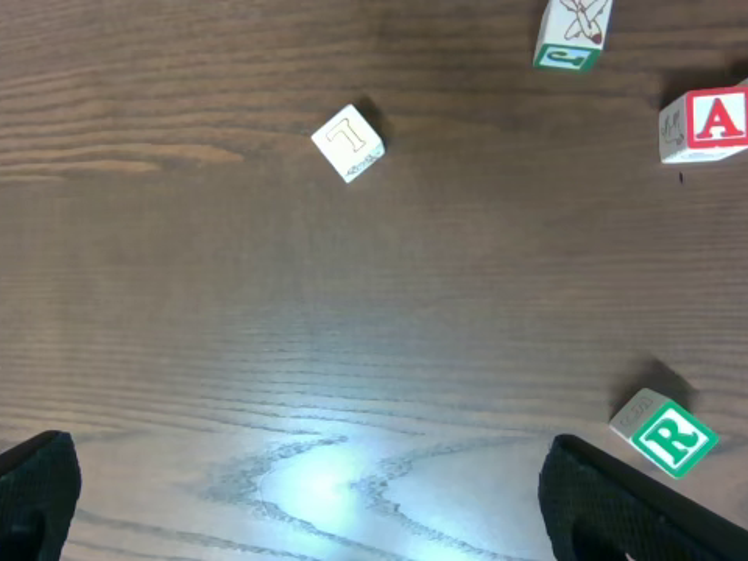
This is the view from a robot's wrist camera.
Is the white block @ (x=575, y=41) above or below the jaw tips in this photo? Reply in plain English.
The white block @ (x=575, y=41) appears above the jaw tips in the photo.
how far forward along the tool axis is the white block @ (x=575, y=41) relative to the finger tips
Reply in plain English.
22.1 cm ahead.
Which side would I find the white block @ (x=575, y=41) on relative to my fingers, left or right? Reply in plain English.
I'd say right.
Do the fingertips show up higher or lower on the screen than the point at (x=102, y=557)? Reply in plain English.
The fingertips are higher in the shot.
